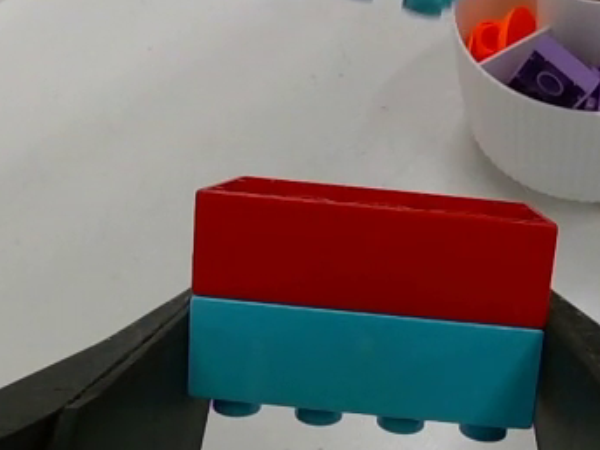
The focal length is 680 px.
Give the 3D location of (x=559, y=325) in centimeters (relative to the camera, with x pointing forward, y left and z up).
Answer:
(11.3, -4.4, -1.7)

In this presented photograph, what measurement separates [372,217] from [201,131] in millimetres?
365

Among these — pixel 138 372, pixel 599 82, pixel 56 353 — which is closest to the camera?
pixel 138 372

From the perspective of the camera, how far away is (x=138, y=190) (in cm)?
45.8

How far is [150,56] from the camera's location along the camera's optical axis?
1.724 feet

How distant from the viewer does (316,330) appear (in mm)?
122

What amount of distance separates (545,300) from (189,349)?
0.065 m

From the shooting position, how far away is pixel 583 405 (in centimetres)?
9.5

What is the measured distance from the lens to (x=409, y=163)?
0.413 m

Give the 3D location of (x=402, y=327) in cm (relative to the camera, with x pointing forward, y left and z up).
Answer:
(12.0, -1.8, -1.8)

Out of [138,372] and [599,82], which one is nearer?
[138,372]

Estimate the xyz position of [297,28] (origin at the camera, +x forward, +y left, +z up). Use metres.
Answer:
(0.502, 0.001, 0.143)

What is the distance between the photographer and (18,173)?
49.4 cm

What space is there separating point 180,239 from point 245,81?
129 mm

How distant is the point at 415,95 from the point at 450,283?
13.33 inches

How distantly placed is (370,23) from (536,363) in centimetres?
40.5

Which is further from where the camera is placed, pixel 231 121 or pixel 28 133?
pixel 28 133

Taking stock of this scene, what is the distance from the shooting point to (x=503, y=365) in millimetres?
118

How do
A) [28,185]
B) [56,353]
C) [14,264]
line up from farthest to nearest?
[28,185], [14,264], [56,353]

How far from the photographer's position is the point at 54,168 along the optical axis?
0.488m

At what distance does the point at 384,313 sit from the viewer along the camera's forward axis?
0.121 meters

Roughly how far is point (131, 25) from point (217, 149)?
0.159 metres

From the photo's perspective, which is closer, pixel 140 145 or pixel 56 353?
pixel 56 353
